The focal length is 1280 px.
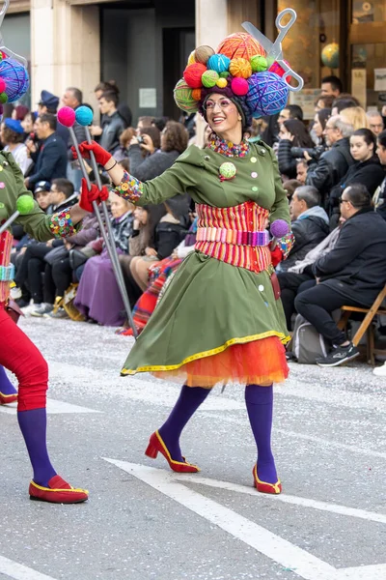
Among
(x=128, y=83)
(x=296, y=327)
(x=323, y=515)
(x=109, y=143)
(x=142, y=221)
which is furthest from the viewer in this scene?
(x=128, y=83)

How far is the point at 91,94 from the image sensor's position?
1945 centimetres

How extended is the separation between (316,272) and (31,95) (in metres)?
11.1

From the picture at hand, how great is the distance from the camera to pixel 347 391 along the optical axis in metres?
8.95

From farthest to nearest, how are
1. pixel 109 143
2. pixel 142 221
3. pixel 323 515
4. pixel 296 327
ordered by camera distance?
pixel 109 143 → pixel 142 221 → pixel 296 327 → pixel 323 515

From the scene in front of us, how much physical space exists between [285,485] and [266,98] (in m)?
1.84

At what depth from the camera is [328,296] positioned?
10.0 metres

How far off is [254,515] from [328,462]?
1183 mm

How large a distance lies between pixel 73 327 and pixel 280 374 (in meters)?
6.95

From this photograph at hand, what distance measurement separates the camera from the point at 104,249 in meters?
12.9

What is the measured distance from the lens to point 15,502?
224 inches

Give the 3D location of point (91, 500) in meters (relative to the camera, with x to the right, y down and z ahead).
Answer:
(-0.46, 0.94, 5.72)

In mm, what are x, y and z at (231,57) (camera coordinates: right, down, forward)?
(182, -1108, 6086)

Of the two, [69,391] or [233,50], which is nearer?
[233,50]

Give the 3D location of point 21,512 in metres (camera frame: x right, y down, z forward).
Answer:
(-0.74, 0.96, 5.51)

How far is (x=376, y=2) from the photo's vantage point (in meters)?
14.8

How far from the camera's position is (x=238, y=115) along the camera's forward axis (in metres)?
6.07

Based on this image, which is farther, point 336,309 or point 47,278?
point 47,278

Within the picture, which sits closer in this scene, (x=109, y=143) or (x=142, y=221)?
(x=142, y=221)

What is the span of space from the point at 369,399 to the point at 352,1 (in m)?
7.82

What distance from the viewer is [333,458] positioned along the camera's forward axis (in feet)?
21.8

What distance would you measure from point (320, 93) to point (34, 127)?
371 cm

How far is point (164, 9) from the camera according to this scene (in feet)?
61.1
